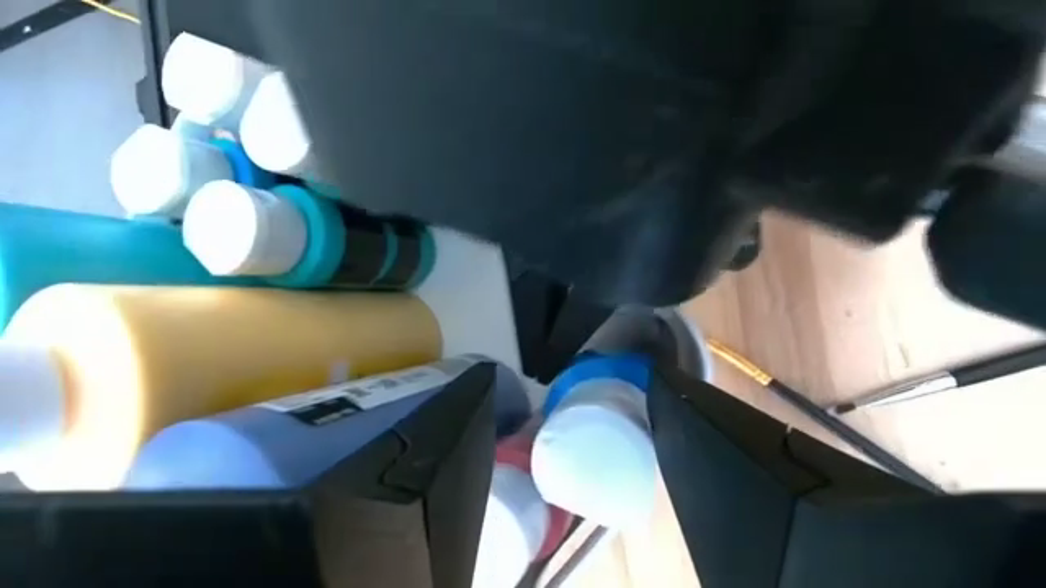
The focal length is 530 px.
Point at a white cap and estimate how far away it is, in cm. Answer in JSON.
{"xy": [245, 231], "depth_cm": 14.5}
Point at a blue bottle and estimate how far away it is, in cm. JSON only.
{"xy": [62, 245], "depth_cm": 13.4}
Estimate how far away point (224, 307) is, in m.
0.138
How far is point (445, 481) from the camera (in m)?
0.068
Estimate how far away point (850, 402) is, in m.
0.184
